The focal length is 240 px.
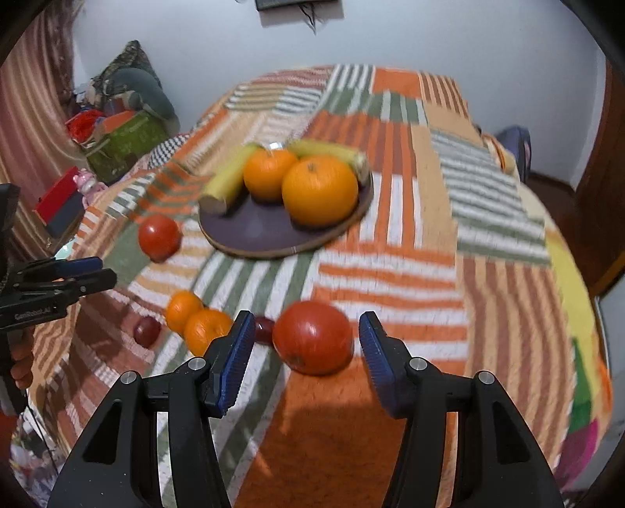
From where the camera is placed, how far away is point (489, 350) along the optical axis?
0.123 m

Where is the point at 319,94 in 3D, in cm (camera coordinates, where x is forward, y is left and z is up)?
(42.5, -3.0, 34.8)

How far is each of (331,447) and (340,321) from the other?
0.239 ft

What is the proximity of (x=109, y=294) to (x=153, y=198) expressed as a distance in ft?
0.544

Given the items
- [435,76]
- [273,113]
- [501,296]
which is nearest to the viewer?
[501,296]

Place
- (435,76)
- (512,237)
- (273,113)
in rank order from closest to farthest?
(512,237) < (273,113) < (435,76)

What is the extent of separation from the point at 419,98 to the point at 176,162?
1.594ft

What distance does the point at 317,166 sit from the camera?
19.1 cm

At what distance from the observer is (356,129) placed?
33.6 cm

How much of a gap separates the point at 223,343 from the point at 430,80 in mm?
681

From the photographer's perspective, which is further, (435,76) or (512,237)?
(435,76)

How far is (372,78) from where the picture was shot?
43.5cm

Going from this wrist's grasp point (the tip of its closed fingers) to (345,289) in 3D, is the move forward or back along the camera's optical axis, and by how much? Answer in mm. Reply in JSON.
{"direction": "forward", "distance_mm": 43}

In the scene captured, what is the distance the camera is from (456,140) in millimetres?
312

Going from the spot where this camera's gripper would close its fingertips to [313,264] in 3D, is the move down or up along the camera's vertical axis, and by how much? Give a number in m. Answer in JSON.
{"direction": "up", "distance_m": 0.032}

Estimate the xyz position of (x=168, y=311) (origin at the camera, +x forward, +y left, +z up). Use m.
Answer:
(0.155, 0.101, -0.039)

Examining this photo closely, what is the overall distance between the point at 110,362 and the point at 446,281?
11.48 inches

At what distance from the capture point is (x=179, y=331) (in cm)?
15.3

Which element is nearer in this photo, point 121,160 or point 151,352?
point 151,352

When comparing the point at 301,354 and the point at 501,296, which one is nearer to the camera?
the point at 301,354

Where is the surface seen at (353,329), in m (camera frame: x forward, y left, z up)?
(0.150, -0.032, -0.046)

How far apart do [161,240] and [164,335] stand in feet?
0.338

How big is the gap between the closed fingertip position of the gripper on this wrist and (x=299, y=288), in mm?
50

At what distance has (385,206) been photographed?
22.0 centimetres

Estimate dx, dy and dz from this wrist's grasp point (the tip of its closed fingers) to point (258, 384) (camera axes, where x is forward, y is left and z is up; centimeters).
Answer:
(0.7, 3.1, -4.3)

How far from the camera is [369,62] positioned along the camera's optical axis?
89.4 cm

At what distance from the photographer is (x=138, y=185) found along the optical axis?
1.104ft
